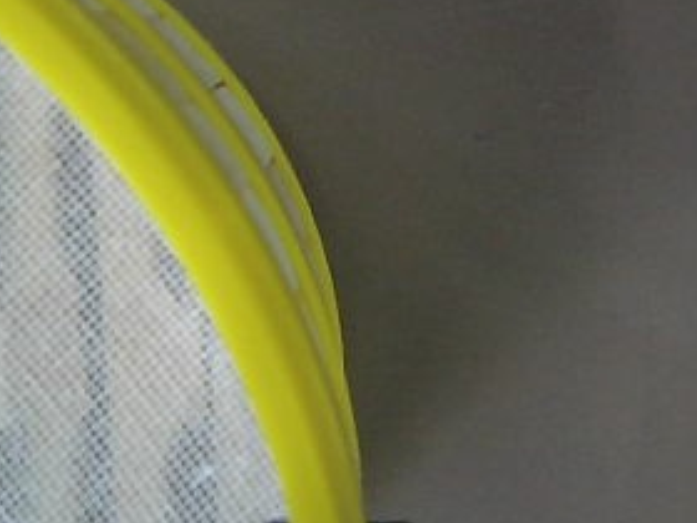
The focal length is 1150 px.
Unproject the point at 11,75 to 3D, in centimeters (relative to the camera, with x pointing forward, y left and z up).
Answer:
(14.3, 4.3, 2.4)

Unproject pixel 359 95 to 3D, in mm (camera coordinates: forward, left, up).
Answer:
(240, -2, 35)

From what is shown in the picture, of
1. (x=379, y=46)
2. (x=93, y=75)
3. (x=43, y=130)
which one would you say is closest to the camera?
(x=93, y=75)

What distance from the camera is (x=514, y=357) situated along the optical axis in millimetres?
252

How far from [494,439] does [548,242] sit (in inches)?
1.75

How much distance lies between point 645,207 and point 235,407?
124 millimetres

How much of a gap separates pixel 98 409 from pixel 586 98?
5.11 inches

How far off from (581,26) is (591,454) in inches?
3.59

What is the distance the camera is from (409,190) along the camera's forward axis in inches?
9.61

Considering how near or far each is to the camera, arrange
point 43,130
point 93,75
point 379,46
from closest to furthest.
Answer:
point 93,75 < point 43,130 < point 379,46

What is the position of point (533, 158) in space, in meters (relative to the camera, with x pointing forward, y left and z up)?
(0.243, -0.038, 0.022)

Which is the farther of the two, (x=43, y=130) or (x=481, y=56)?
(x=481, y=56)

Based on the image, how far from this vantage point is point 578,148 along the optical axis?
242 mm

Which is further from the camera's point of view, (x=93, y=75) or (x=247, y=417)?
(x=247, y=417)

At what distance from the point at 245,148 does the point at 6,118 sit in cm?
4.2

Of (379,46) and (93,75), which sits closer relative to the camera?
(93,75)

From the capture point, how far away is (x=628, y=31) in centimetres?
23.7

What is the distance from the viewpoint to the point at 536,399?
0.25 m

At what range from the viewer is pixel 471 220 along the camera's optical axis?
0.25 meters

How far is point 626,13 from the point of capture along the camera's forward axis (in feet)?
0.78

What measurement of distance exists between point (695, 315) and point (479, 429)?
0.169ft

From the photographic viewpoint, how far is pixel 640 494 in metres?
0.26

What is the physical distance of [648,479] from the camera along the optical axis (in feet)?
0.84
